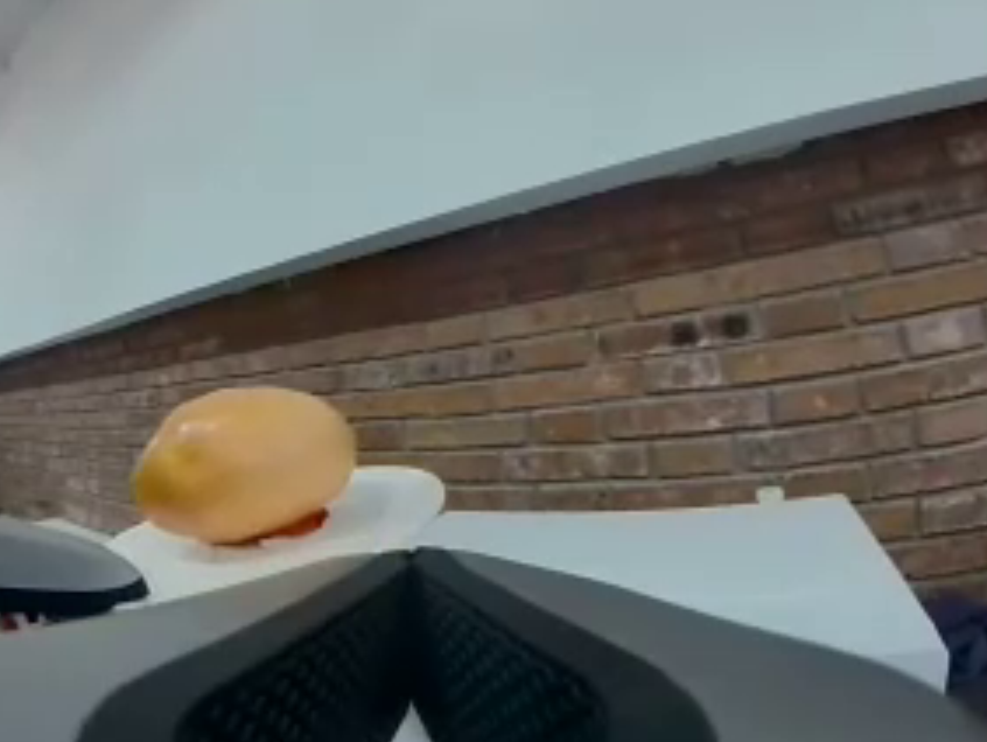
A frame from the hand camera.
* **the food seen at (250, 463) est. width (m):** 0.061
